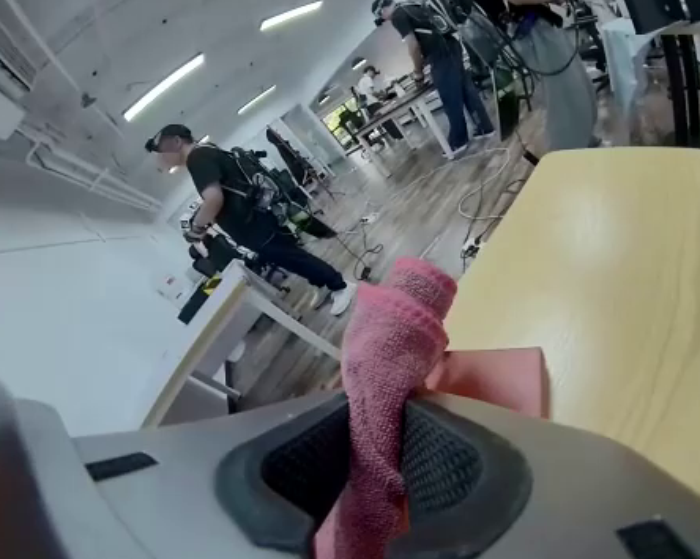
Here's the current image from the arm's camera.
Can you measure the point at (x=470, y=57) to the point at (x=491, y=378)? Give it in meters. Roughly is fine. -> 4.23 meters
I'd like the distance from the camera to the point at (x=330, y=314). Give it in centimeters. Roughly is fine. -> 183 centimeters
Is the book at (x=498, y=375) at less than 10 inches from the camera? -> yes
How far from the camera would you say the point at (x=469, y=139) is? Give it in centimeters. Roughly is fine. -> 214 centimeters
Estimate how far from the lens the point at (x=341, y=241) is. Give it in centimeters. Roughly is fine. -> 240 centimeters
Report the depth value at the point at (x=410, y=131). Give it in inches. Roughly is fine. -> 158 inches
